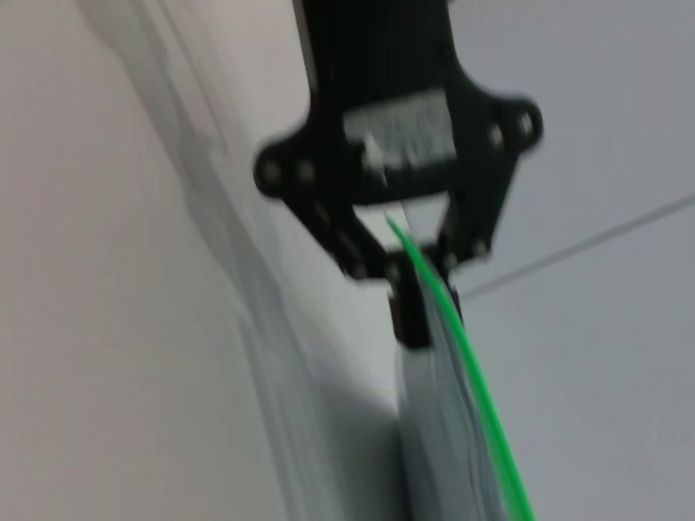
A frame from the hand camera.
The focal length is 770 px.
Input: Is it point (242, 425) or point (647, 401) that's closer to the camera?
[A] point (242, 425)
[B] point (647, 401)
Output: A
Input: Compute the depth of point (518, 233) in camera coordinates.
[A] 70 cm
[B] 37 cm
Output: A
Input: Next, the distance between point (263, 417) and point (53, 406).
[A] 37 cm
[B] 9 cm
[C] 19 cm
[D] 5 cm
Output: B
